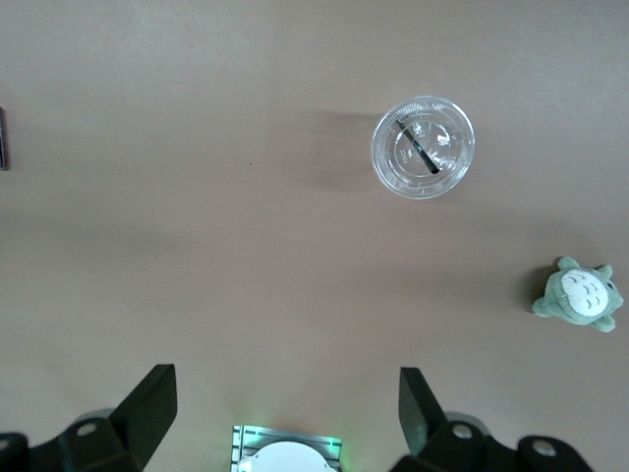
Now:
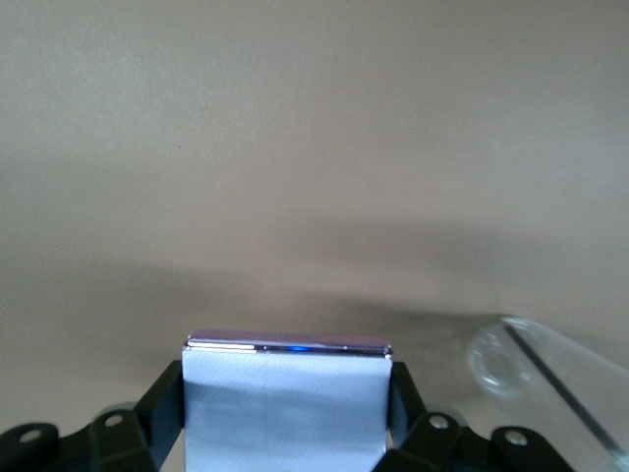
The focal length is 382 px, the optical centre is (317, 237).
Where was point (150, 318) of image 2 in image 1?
[201, 121]
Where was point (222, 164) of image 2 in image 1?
[232, 28]
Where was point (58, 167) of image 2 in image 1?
[148, 36]
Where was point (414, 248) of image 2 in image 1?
[340, 71]
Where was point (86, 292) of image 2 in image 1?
[167, 108]
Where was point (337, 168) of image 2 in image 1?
[294, 26]
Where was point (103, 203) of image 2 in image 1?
[172, 55]
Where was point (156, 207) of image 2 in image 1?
[200, 56]
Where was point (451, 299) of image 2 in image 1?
[365, 102]
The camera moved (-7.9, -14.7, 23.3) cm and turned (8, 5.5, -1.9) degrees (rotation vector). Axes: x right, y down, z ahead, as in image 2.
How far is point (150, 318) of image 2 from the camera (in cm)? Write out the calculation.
Match in image 1: (201, 121)
Lens distortion: small
Corrected for the turn = (201, 121) rotated by (-8, -5.5, 1.9) degrees = (167, 170)
Disparity in y = 170 - 318 = -148 px
Pixels from centre = 170 - 237 = -67 px
Depth = (focal length × move down - pixels from centre × move ahead) / disparity = (382 × (-14.7) - (-67) × 23.3) / (-148) = (-5615.4 - (-1561.1)) / (-148) = -4054.3 / (-148) = 27.4 cm
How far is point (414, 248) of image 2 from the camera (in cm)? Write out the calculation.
Match in image 1: (340, 71)
Lens distortion: small
Corrected for the turn = (340, 71) rotated by (-8, -5.5, 1.9) degrees = (307, 132)
Disparity in y = 132 - 248 = -116 px
Pixels from centre = 132 - 237 = -105 px
Depth = (focal length × move down - pixels from centre × move ahead) / disparity = (382 × (-14.7) - (-105) × 23.3) / (-116) = (-5615.4 - (-2446.5)) / (-116) = -3168.9 / (-116) = 27.3 cm
